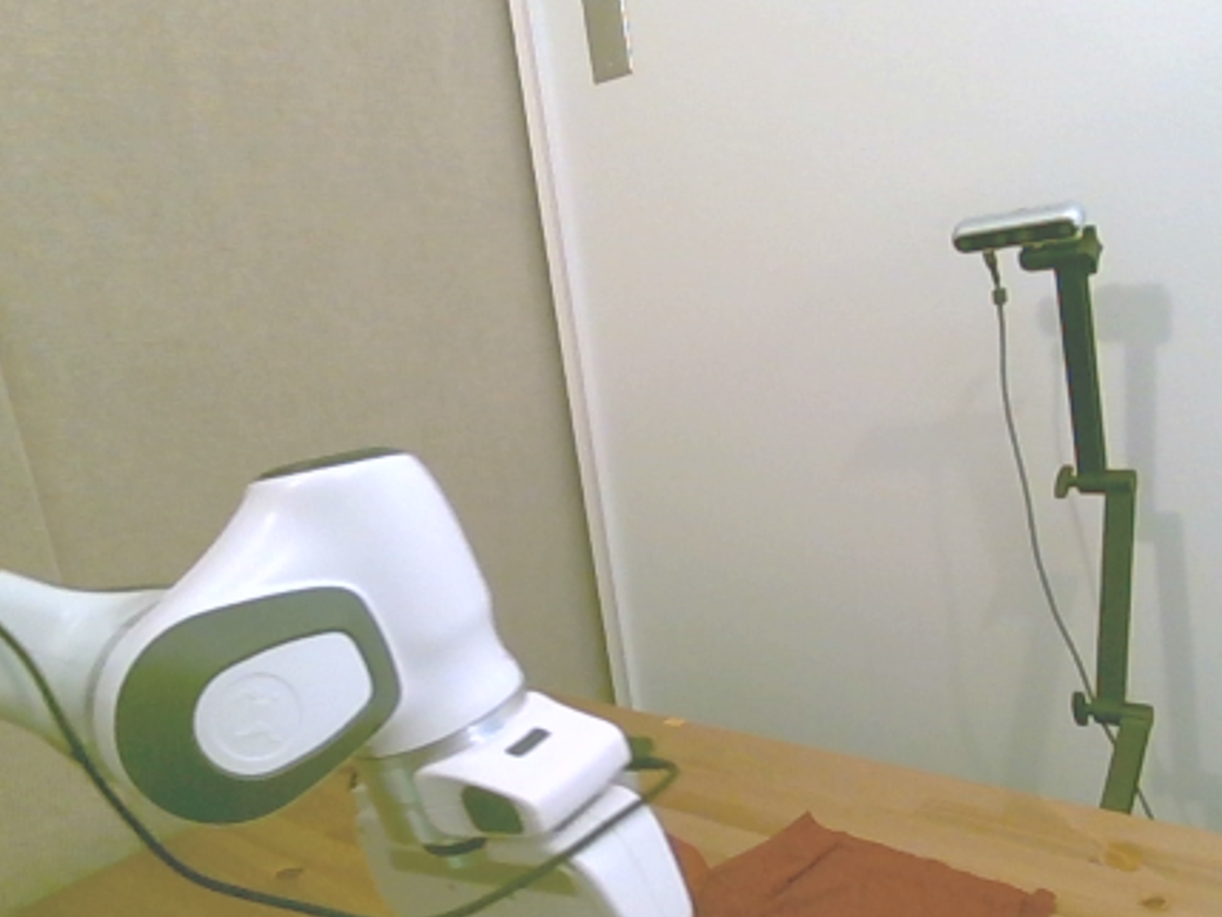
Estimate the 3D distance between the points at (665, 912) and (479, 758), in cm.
10.9
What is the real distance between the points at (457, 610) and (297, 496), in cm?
8.6
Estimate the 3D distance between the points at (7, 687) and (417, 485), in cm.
19.9
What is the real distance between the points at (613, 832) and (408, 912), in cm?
17.1
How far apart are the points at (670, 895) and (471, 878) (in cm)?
10.8
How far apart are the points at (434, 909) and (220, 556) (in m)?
0.227
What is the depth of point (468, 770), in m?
0.500
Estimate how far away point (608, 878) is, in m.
0.489
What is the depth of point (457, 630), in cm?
51.2
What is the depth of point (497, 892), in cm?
54.8
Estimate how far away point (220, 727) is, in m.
0.430
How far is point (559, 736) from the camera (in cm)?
51.3
